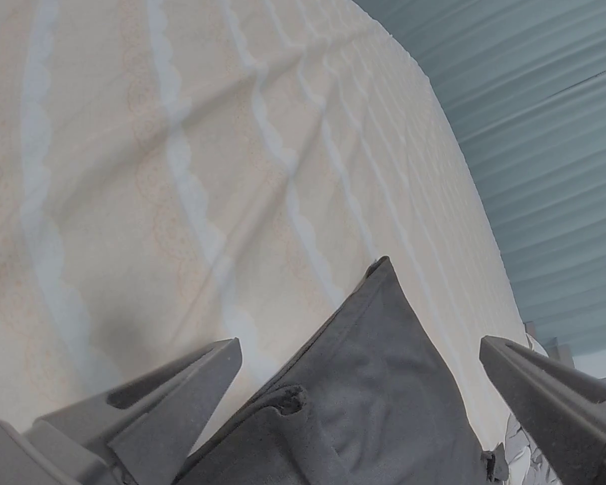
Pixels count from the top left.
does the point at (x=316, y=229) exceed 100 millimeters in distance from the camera Yes.
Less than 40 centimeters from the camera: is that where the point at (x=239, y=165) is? Yes.
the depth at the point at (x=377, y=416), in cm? 17.9 centimeters.
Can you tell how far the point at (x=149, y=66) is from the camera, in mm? 131 millimeters.
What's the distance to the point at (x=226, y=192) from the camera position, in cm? 15.7 centimeters.
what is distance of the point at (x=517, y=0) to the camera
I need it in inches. 29.6 inches.
